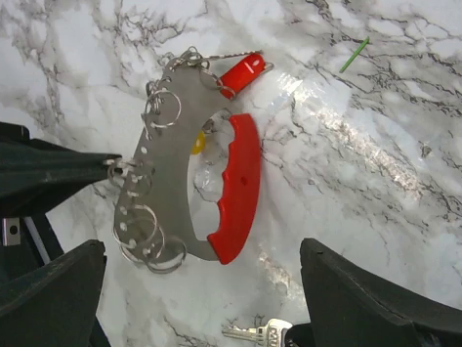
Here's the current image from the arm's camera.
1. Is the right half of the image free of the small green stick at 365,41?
No.
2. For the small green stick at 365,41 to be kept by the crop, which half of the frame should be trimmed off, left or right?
Left.
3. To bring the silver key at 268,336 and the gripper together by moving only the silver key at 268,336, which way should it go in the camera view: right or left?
Left.
